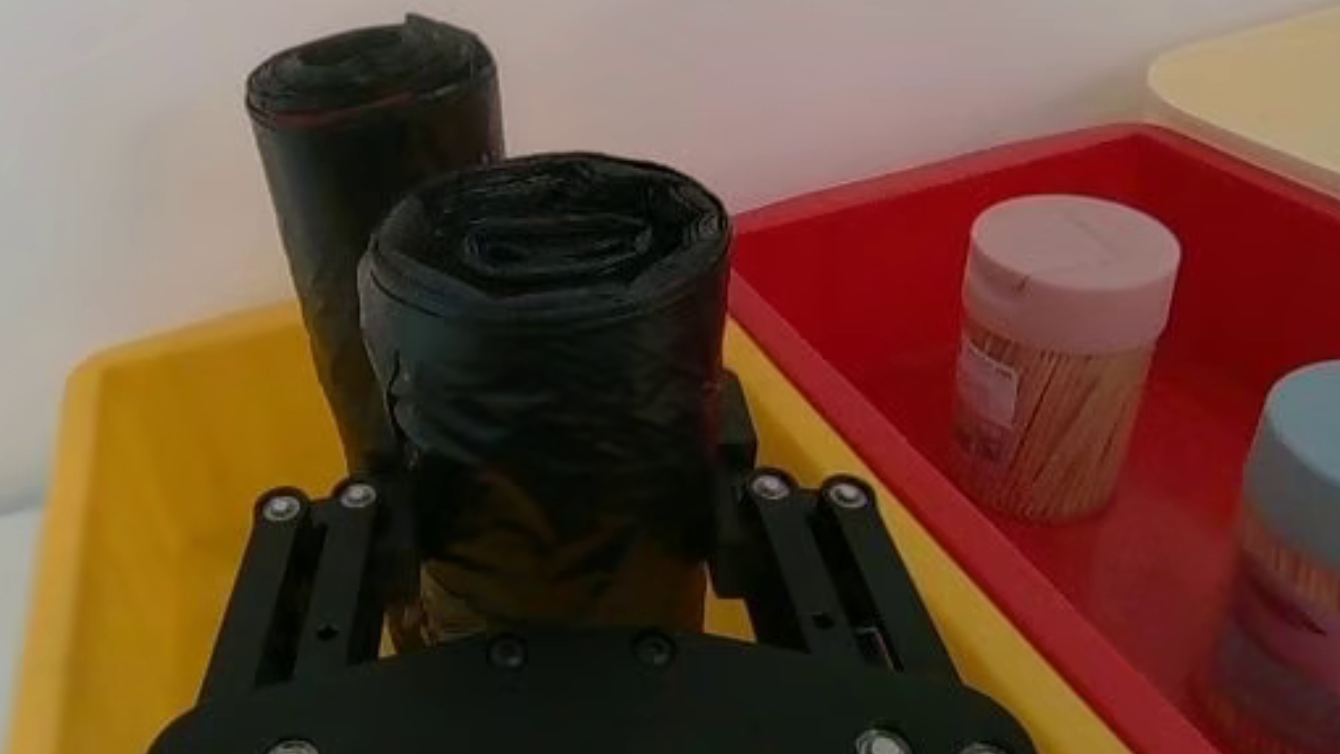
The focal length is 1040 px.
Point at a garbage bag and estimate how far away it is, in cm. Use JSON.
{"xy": [542, 295], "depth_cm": 13.4}
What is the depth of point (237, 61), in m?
0.31
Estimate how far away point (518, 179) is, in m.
0.15
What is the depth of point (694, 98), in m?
0.35
